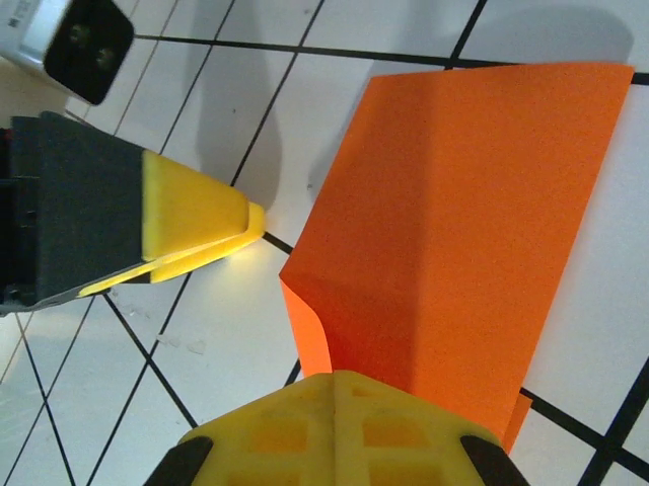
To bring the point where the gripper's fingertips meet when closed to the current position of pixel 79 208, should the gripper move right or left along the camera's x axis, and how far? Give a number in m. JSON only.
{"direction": "left", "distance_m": 0.077}

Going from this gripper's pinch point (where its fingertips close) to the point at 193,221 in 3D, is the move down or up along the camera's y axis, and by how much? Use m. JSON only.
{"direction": "up", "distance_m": 0.043}

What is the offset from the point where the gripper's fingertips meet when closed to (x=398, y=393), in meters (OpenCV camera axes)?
(0.012, -0.006, -0.015)

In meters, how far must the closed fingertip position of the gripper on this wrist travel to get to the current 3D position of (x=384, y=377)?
0.049

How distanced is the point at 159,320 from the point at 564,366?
21.1 cm

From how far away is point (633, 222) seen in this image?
111 mm

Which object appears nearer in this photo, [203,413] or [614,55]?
[614,55]

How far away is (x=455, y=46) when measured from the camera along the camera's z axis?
0.162 m

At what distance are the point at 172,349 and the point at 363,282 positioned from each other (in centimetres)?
13.1

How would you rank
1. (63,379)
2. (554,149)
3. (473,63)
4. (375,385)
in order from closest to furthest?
(375,385), (554,149), (473,63), (63,379)

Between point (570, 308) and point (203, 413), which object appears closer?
point (570, 308)

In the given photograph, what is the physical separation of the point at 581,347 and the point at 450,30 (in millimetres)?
131

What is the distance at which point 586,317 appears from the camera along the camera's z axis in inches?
4.41

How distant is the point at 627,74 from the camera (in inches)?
4.64

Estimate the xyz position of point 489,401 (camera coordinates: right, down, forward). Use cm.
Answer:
(5.0, 4.7, 12.0)

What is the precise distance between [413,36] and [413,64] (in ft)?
0.049

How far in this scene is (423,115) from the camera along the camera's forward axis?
0.156 metres

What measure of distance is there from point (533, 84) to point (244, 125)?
15.9cm

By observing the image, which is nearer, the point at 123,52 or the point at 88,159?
the point at 88,159

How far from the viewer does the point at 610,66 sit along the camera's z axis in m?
0.121

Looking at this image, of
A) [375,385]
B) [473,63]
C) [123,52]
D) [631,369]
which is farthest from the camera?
[123,52]

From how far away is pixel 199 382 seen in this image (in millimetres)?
205

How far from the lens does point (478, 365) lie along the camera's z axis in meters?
0.124

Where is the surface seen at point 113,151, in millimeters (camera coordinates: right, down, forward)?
(-65, -30, 123)

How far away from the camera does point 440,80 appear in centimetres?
15.7

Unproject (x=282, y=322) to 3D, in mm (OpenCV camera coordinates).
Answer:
(-19, 34, 181)

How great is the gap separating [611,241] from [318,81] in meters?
0.153
